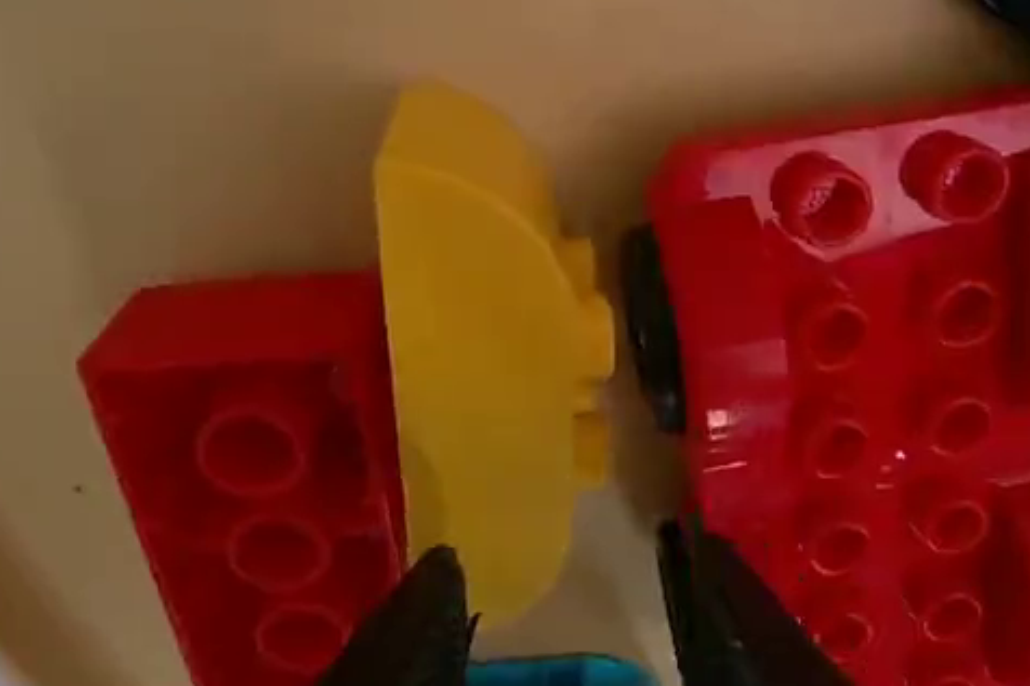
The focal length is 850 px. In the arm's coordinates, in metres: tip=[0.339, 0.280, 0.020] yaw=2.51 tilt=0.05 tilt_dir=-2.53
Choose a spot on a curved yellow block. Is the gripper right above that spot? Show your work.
Curved yellow block: pixel (483, 358)
Spot straight below the gripper: (577, 538)
Offset right in the picture ≈ -0.009 m
Offset up in the picture ≈ 0.027 m
Picture right, in the arm's axes = (cos(yaw), sin(yaw)) = (cos(2.51), sin(2.51)) = (-0.807, 0.590)
Picture up, in the arm's axes = (-sin(yaw), cos(yaw)) = (-0.590, -0.807)
Move = offset right × picture right + offset up × picture up = -0.009 × (-0.807, 0.590) + 0.027 × (-0.590, -0.807) = (-0.009, -0.027) m
Goal = tip + move = (0.339, 0.280) + (-0.009, -0.027) = (0.330, 0.253) m
Distance to move = √((-0.009)² + (-0.027)²) = 0.028 m
Lined up (within 0.02 m)? 0.028 ≥ 0.02, so no
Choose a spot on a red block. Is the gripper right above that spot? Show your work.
Red block: pixel (262, 507)
Spot straight below the gripper: (577, 538)
Offset right in the picture ≈ -0.037 m
Offset up in the picture ≈ 0.005 m
Picture right, in the arm's axes = (cos(yaw), sin(yaw)) = (cos(2.51), sin(2.51)) = (-0.807, 0.590)
Picture up, in the arm's axes = (-sin(yaw), cos(yaw)) = (-0.590, -0.807)
Move = offset right × picture right + offset up × picture up = -0.037 × (-0.807, 0.590) + 0.005 × (-0.590, -0.807) = (0.027, -0.026) m
Goal = tip + move = (0.339, 0.280) + (0.027, -0.026) = (0.366, 0.254) m
Distance to move = √(0.027² + (-0.026)²) = 0.037 m
Lined up (within 0.02 m)? 0.037 ≥ 0.02, so no
